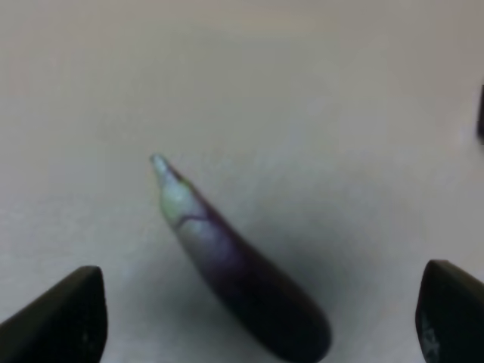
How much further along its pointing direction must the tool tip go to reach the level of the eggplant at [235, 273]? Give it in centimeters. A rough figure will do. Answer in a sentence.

Projected onto the approach axis, the distance from the fingertips to the eggplant at [235, 273] comes to 11 centimeters.

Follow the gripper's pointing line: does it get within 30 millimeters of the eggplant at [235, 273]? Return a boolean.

False

